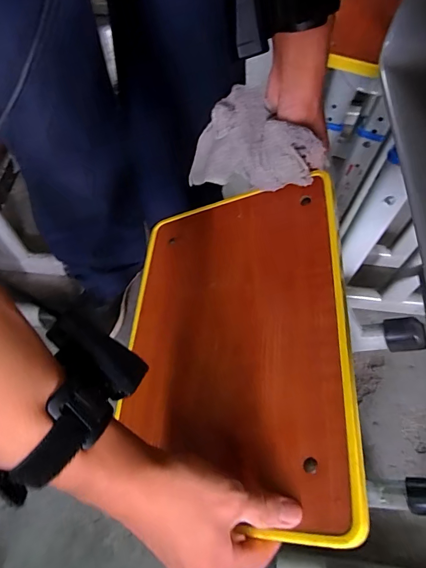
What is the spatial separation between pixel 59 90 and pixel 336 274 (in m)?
0.37

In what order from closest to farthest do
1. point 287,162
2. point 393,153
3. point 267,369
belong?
point 267,369
point 287,162
point 393,153

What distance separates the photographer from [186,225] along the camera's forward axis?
0.49m

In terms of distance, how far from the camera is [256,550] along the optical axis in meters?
0.27

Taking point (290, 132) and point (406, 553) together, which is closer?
point (290, 132)

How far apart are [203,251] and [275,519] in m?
0.28

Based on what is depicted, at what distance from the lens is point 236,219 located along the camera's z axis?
445 mm

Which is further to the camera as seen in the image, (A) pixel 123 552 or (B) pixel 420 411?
(B) pixel 420 411

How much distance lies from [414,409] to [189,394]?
2.039 ft

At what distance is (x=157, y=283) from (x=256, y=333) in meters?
0.15

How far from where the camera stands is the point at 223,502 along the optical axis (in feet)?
0.79

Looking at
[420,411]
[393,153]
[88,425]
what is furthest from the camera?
[420,411]

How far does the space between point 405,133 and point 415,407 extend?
63.7 cm

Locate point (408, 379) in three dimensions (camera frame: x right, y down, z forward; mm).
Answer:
(413, 201, 800)

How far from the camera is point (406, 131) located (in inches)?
13.07

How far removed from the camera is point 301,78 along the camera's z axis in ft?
1.17

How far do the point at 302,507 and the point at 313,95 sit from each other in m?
0.36

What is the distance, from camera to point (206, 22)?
0.42 metres

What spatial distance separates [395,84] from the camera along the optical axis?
367mm

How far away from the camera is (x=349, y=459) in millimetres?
268

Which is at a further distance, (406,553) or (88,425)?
(406,553)

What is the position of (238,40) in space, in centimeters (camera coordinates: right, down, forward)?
(2.3, -21.9, 33.9)

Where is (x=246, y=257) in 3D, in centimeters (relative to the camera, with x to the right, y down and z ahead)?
(3.7, -2.8, 40.7)
